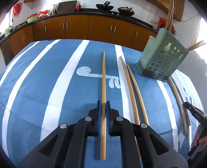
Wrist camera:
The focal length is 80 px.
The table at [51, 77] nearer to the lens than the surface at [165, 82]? Yep.
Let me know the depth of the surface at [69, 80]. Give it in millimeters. 150mm.
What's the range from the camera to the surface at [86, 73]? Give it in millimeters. 170mm.
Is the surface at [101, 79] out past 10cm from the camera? Yep.
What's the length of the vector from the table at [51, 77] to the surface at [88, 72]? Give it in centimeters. 8.5cm.
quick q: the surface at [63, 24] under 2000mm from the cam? Yep.
